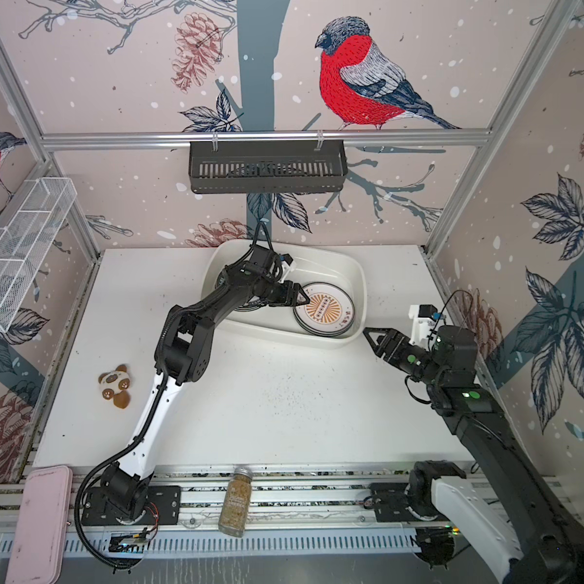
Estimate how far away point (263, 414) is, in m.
0.879
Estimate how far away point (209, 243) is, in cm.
126.3
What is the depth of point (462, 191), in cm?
106.2
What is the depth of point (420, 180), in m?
1.073
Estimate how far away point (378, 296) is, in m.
1.103
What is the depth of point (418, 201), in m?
1.128
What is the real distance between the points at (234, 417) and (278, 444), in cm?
12.1
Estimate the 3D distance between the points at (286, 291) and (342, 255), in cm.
28.6
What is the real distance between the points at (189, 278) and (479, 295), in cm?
87.1
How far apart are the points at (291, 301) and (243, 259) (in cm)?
17.3
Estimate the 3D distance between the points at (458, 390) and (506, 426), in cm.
7.9
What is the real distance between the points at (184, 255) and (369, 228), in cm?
65.1
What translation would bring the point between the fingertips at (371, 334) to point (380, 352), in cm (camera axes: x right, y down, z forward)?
-1.1, 2.4, -8.4
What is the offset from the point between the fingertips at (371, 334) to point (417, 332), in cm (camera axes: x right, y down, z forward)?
6.1, -1.7, -9.0
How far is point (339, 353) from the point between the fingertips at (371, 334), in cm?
18.6
